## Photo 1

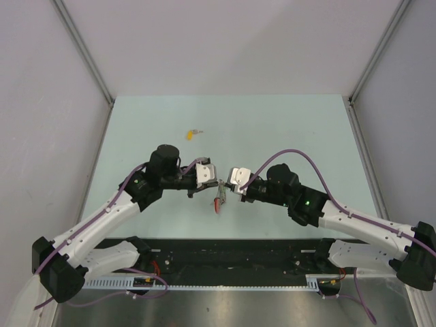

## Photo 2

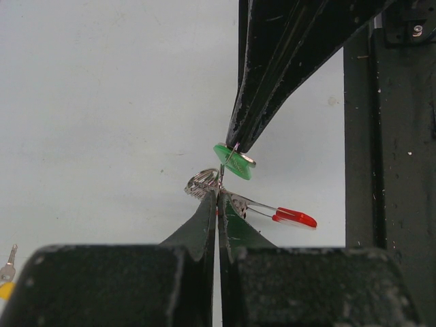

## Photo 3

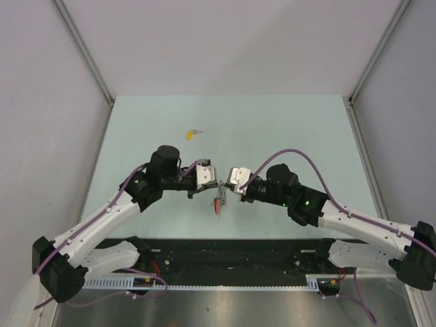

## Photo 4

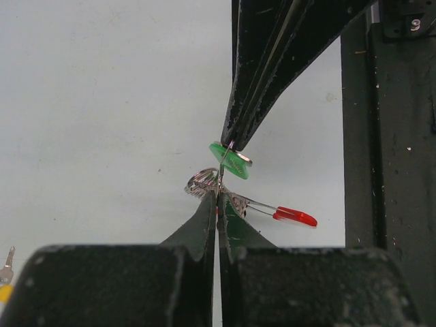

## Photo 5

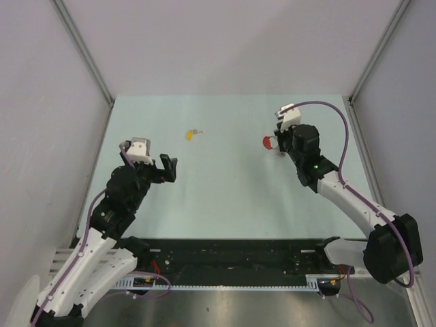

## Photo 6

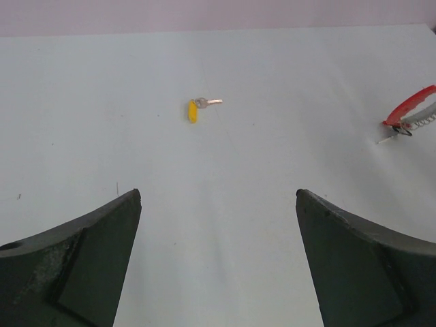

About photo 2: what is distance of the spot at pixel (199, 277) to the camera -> Approximately 5 centimeters.
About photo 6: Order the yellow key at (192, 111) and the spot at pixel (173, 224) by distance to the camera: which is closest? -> The spot at pixel (173, 224).
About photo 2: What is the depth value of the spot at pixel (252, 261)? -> Approximately 3 centimeters.
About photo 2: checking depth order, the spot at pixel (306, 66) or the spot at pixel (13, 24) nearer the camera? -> The spot at pixel (306, 66).
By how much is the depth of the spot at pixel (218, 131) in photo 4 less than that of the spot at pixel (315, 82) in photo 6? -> 20 centimeters.
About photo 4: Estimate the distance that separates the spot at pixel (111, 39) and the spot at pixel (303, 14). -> Approximately 48 centimeters.
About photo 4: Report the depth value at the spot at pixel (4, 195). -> Approximately 44 centimeters.
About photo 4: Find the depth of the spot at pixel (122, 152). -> Approximately 41 centimeters.
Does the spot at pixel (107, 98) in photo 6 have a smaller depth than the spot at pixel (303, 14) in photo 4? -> No.
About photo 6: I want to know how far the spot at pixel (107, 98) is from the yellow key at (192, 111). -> Approximately 17 centimeters.
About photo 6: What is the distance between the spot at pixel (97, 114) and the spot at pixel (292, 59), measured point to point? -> Approximately 44 centimeters.
